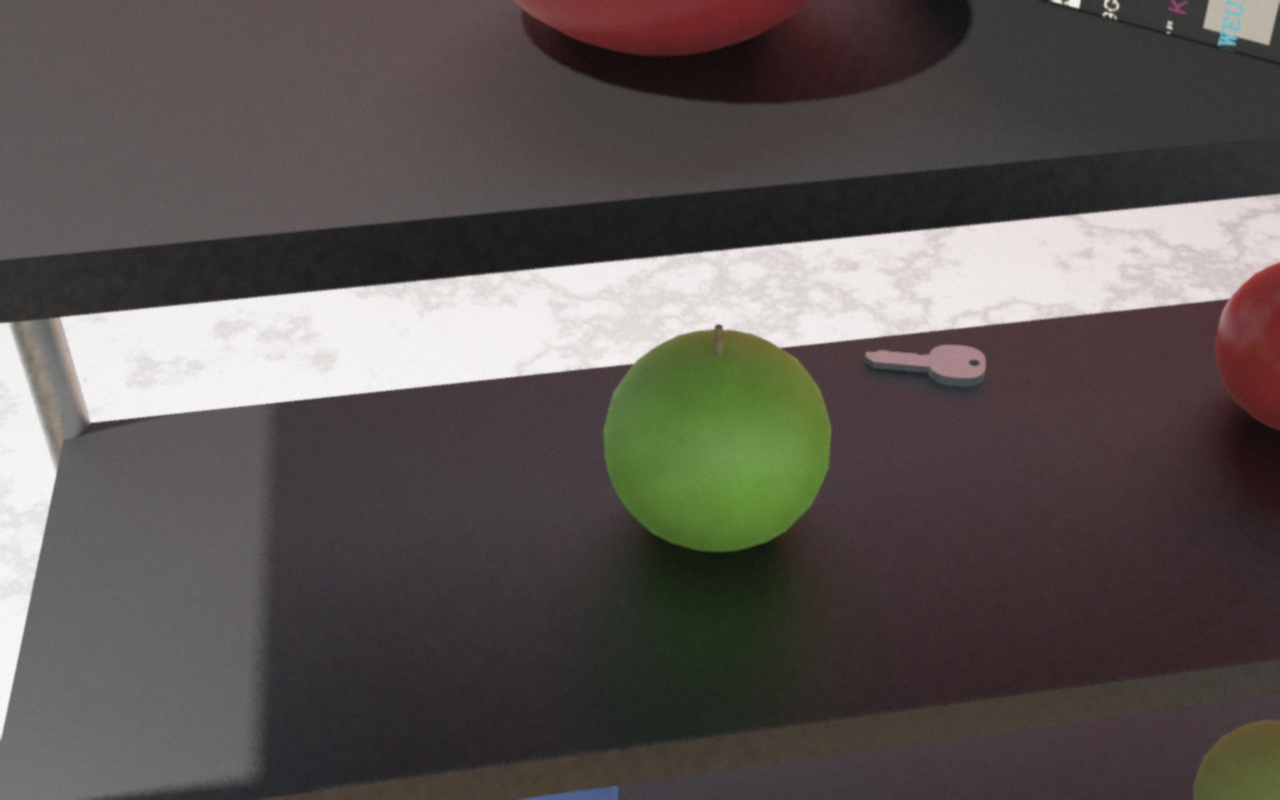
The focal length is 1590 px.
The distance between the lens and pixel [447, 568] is nineteen inches.
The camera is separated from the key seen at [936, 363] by twenty-two inches.
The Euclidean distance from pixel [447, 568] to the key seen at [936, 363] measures eight inches.
